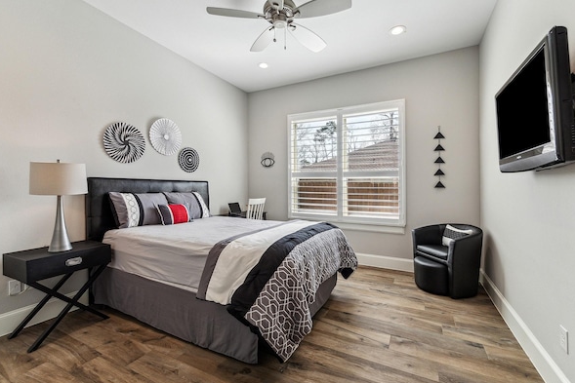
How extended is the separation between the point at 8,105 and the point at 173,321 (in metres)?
2.17

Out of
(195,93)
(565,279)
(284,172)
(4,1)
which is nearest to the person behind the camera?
(565,279)

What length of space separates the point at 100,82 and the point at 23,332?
7.71 feet

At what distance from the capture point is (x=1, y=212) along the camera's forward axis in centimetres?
209

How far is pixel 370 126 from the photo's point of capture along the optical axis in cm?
398

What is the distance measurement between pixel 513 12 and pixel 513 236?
71.2 inches

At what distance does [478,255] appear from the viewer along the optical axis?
111 inches

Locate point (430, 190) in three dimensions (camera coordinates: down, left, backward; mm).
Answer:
(-12, -1898, -3629)

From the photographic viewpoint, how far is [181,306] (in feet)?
6.77

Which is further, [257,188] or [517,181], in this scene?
[257,188]

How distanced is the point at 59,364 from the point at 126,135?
216 centimetres

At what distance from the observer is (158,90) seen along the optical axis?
3337mm

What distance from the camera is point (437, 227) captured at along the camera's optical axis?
338 centimetres

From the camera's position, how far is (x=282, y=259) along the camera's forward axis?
1788mm

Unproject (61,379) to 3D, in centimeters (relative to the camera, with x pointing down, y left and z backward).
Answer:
(115, 138, -162)

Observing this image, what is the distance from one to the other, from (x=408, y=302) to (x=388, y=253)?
3.78ft

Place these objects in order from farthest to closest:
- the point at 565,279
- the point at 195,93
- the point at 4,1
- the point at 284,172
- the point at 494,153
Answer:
the point at 284,172
the point at 195,93
the point at 494,153
the point at 4,1
the point at 565,279

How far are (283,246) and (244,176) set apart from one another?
3.20 metres

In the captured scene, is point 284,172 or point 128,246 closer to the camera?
point 128,246

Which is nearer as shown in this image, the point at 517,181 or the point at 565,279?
the point at 565,279

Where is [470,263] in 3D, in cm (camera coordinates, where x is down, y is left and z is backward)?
(75, -188, -281)

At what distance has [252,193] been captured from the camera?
16.3 ft

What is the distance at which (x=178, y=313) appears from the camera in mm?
2078
